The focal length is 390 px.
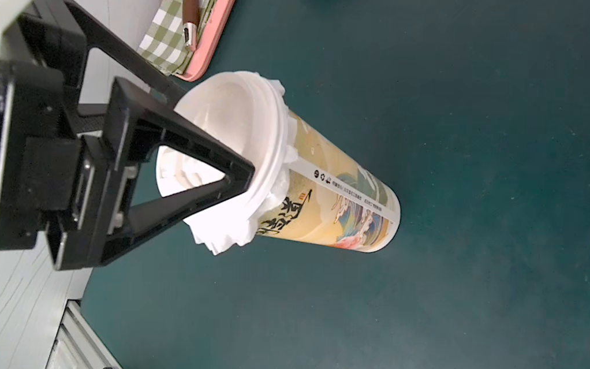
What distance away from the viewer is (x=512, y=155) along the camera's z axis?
11.55 inches

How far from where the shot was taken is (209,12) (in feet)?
2.032

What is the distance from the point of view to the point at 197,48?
61.6 cm

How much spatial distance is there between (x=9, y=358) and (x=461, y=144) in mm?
806

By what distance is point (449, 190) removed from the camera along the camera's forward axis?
0.315 m

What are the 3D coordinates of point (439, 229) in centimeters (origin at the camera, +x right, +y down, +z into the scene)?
(11.6, 3.5, 31.1)

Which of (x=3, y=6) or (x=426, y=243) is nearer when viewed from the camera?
(x=3, y=6)

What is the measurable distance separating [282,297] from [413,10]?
29.3 cm

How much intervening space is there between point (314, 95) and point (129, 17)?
46.5cm

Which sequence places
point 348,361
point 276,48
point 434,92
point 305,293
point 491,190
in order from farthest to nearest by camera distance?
point 276,48
point 305,293
point 434,92
point 348,361
point 491,190

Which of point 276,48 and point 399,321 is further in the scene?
point 276,48

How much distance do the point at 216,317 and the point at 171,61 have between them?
39.9cm

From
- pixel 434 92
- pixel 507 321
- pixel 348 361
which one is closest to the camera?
pixel 507 321

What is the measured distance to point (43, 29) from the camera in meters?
0.143

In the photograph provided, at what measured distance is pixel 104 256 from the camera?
6.00 inches

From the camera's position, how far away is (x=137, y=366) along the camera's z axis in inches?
20.24

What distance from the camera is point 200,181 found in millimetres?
215

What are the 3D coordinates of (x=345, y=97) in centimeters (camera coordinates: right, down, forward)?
(5.3, -8.3, 41.4)

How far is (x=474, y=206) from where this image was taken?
29.9 cm

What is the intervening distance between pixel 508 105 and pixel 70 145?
0.986 ft

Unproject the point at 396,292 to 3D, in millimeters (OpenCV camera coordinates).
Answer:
(85, 84, 318)

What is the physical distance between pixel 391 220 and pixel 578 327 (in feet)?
0.454

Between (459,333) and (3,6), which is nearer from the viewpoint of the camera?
(3,6)
